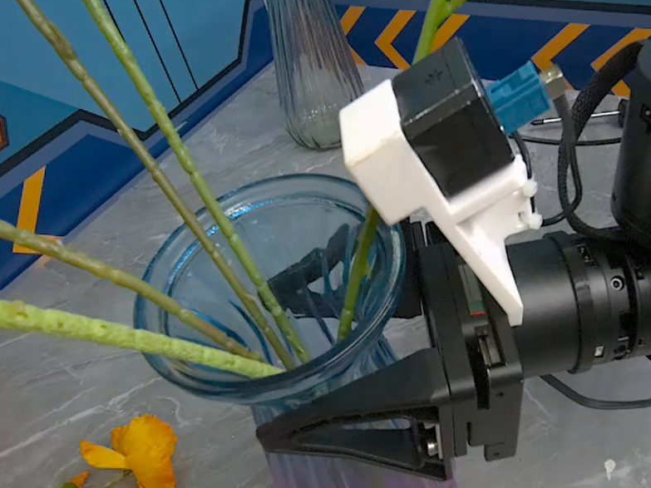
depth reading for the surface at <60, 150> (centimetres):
70
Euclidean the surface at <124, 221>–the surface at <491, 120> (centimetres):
58
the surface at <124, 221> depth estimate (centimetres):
68
